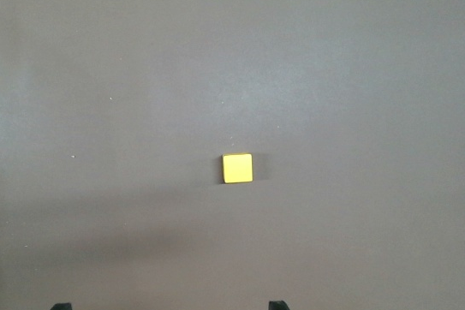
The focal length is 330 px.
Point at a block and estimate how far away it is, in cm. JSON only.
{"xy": [238, 168], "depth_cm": 60.8}
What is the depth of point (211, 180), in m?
0.658
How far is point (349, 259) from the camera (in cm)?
66.7
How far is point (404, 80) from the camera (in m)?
0.609
